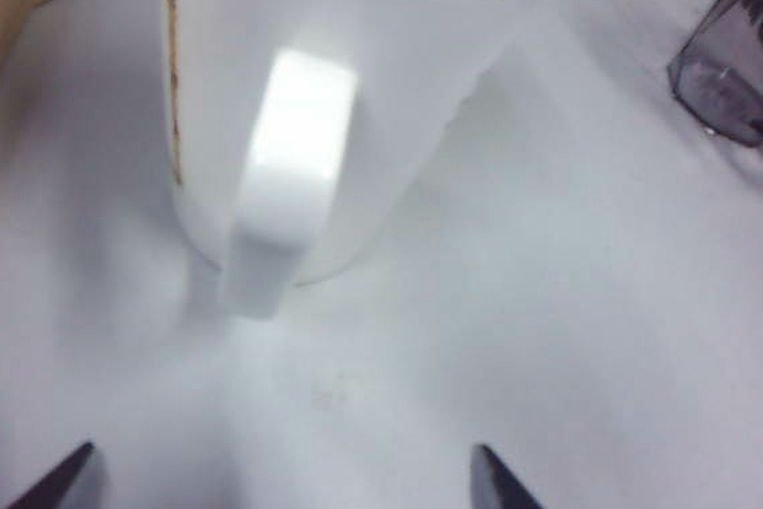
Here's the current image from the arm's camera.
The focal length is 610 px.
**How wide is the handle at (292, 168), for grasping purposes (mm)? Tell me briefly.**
The physical width of the handle at (292, 168) comes out to 15mm.

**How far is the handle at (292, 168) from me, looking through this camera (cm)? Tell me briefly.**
Relative to the camera, the handle at (292, 168) sits at a depth of 9.7cm.

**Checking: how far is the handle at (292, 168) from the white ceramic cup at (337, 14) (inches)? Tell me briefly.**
The handle at (292, 168) and the white ceramic cup at (337, 14) are 1.1in apart.

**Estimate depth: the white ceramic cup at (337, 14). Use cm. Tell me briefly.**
The white ceramic cup at (337, 14) lies at roughly 10.1cm from the camera.

